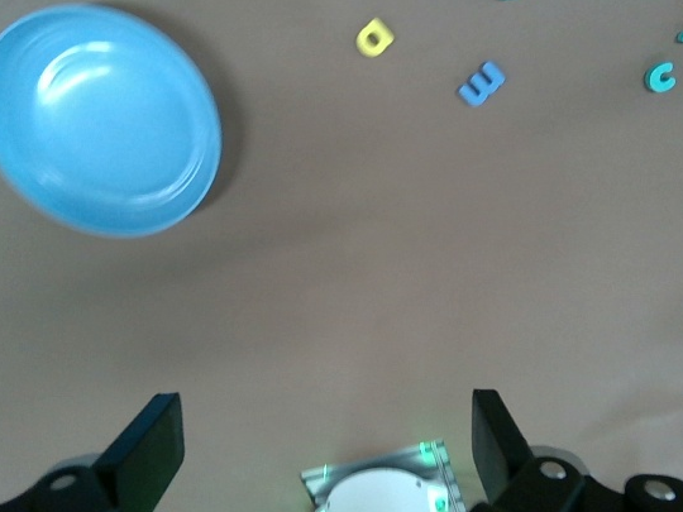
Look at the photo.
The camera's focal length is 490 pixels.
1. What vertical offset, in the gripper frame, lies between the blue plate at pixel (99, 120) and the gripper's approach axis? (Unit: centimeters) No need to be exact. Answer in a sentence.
The blue plate at pixel (99, 120) is 12 cm up.
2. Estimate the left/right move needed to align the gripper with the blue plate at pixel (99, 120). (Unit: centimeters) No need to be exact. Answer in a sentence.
I'd say 22 cm left.
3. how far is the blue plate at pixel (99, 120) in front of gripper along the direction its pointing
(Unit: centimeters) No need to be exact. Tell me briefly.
Estimated 28 cm.
